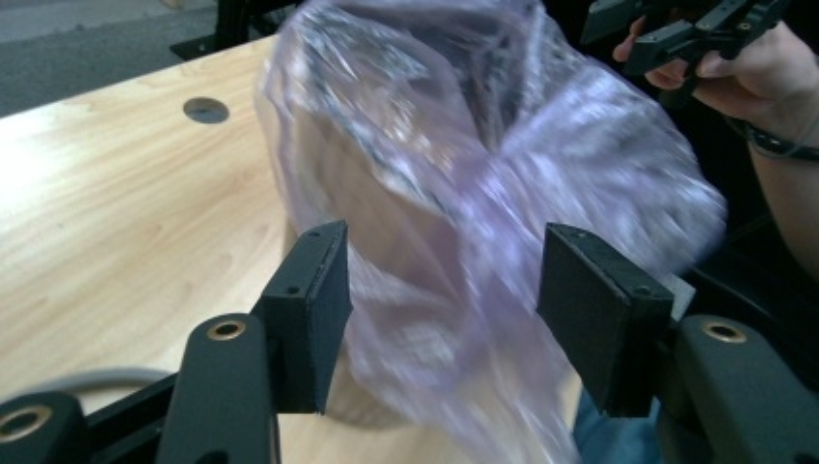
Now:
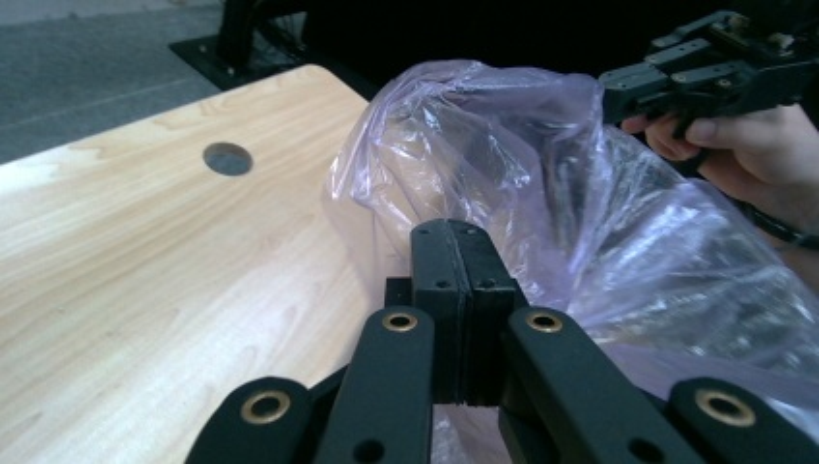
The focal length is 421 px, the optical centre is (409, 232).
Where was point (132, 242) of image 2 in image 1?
[120, 175]
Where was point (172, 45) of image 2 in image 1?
[173, 47]
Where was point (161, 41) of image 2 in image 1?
[163, 44]
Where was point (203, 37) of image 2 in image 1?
[202, 37]
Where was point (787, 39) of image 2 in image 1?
out of view
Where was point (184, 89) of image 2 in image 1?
hidden
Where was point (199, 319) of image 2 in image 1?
[180, 234]
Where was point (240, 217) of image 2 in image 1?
[217, 156]
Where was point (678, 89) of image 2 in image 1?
moved
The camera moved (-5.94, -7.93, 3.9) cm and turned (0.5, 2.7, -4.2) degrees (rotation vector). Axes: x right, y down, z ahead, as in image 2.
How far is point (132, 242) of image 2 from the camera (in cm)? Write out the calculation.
Match in image 1: (120, 175)
Lens distortion: small
With the camera's turn undone = (120, 175) rotated by (-0.5, -2.7, 4.2) degrees = (95, 154)
Disparity in y = 154 − 242 = -88 px
Pixels from centre = 154 − 232 = -78 px
Depth = (focal length × move down − pixels from centre × move ahead) / disparity = (421 × (-7.93) − (-78) × 3.9) / (-88) = (-3338.53 − (-304.2)) / (-88) = -3034.33 / (-88) = 34.5 cm
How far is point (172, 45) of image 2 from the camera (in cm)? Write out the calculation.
Match in image 1: (173, 47)
Lens distortion: small
With the camera's turn undone = (173, 47) rotated by (-0.5, -2.7, 4.2) degrees = (162, 28)
Disparity in y = 28 − 45 = -17 px
Pixels from centre = 28 − 232 = -204 px
Depth = (focal length × move down − pixels from centre × move ahead) / disparity = (421 × (-7.93) − (-204) × 3.9) / (-17) = (-3338.53 − (-795.6)) / (-17) = -2542.93 / (-17) = 149.6 cm
